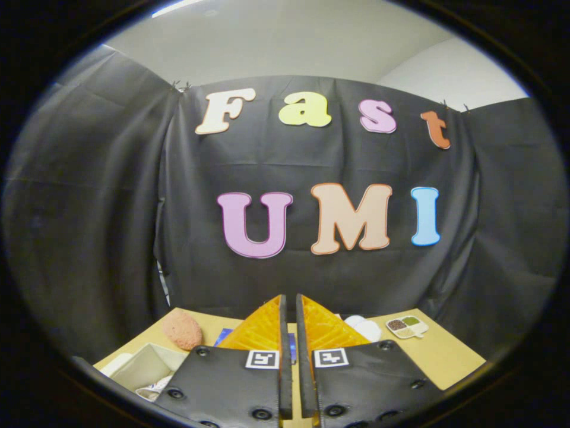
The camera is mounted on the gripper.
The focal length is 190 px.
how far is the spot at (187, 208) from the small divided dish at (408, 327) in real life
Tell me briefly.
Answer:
Around 1138 mm, point to point.
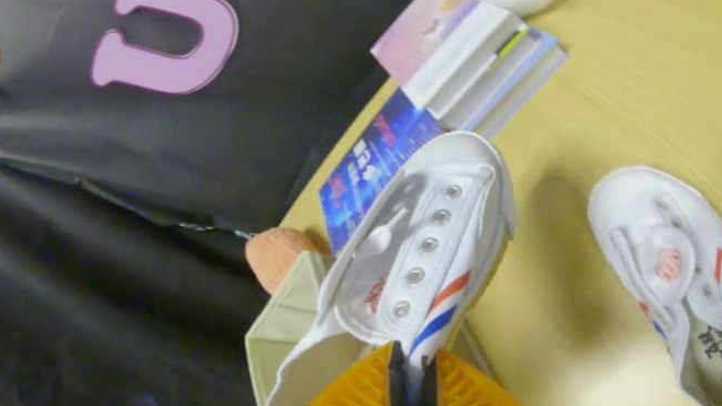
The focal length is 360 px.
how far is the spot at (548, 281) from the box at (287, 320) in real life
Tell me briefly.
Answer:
Around 283 mm, point to point.
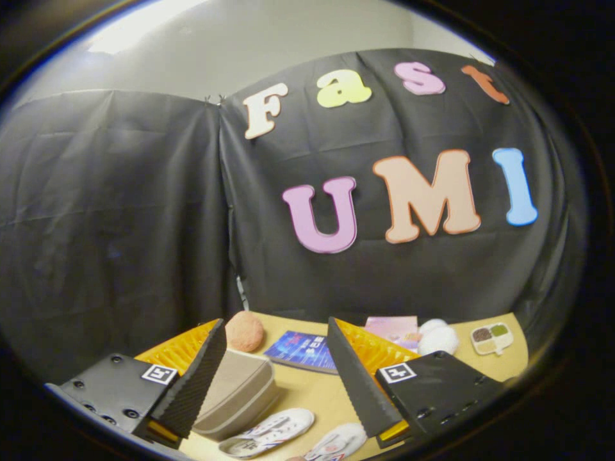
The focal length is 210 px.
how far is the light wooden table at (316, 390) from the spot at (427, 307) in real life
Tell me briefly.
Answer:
Around 541 mm, point to point.
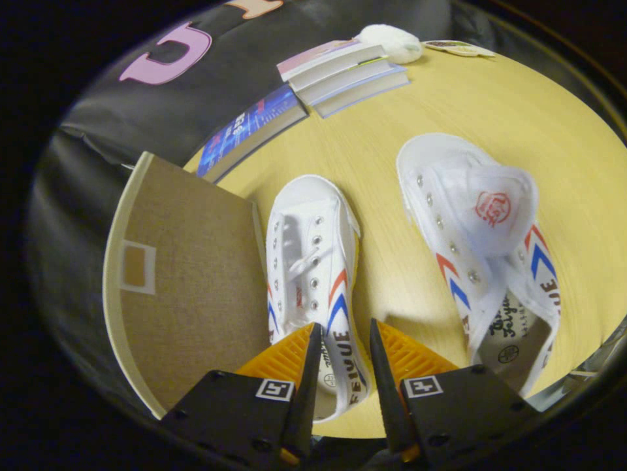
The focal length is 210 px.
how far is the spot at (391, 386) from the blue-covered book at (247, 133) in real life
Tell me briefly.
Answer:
Around 412 mm, point to point.
